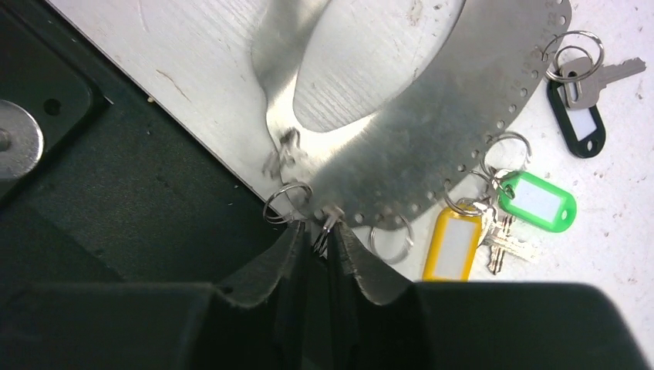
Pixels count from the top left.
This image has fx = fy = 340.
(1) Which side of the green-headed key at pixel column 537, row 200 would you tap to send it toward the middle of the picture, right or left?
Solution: right
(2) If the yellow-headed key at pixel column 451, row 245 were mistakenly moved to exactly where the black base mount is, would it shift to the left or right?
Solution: left
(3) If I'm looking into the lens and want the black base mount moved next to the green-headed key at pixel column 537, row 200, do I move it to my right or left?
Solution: left
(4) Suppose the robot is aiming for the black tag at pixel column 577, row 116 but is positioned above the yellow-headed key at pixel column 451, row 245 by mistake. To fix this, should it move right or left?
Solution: right
